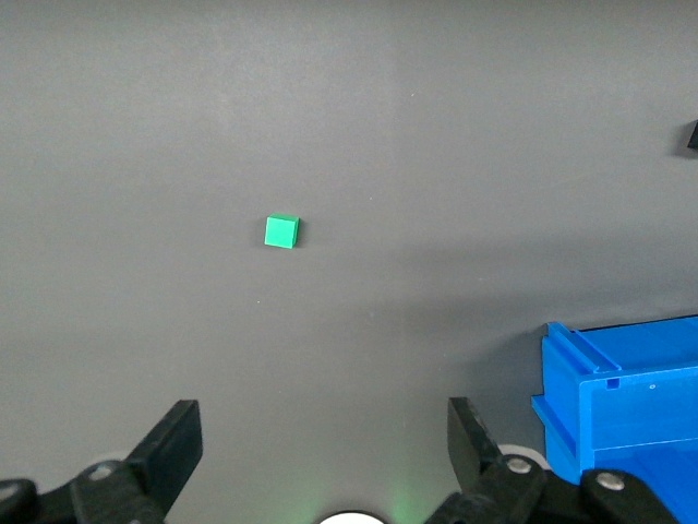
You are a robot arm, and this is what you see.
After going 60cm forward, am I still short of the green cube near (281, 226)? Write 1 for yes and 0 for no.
0

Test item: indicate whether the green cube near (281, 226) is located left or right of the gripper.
Left.

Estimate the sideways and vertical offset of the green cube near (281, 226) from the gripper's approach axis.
Left: 7.9cm, up: 8.0cm.

